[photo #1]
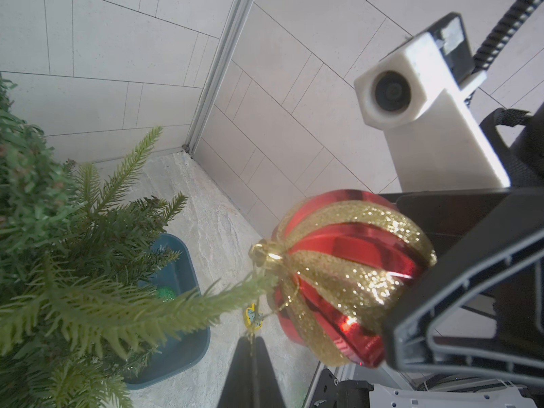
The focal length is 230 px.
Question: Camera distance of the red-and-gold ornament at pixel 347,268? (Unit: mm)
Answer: 90

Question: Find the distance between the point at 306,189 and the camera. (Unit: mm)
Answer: 675

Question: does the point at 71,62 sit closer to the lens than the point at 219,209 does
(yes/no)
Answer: Yes

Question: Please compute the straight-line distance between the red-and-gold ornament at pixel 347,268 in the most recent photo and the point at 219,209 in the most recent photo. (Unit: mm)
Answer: 620

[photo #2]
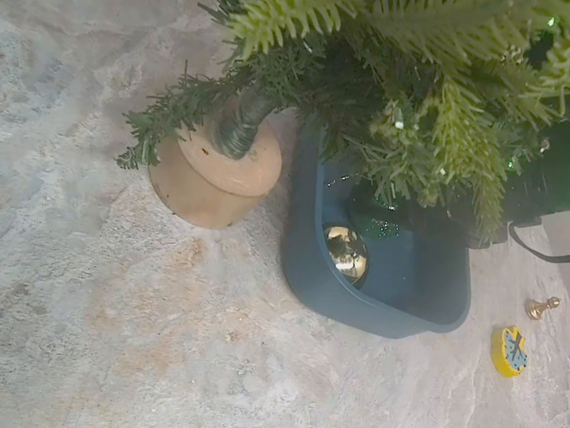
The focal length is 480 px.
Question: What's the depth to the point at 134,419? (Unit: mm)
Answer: 284

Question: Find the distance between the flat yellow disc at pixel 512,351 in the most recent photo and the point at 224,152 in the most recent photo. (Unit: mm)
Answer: 362

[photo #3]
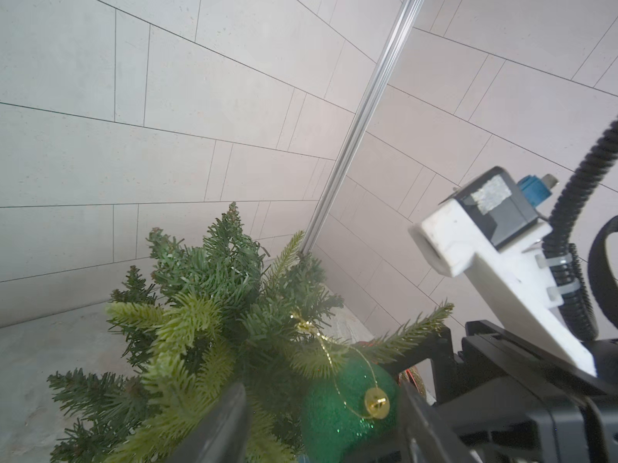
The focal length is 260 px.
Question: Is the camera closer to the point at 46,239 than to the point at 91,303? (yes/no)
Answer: Yes

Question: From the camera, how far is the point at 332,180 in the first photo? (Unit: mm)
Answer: 633

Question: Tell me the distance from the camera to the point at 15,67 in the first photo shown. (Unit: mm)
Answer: 334

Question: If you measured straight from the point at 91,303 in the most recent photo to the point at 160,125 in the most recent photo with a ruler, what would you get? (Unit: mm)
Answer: 356

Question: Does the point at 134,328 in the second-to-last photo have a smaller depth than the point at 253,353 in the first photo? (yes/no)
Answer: No

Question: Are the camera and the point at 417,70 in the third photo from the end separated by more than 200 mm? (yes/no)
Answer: No

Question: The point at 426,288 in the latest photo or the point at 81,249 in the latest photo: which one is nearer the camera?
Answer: point at 81,249 in the latest photo

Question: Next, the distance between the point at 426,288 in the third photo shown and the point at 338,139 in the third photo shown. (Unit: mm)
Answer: 453

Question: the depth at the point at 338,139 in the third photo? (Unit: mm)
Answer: 729

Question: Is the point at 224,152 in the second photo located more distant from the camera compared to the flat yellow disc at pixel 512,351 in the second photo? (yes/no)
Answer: No

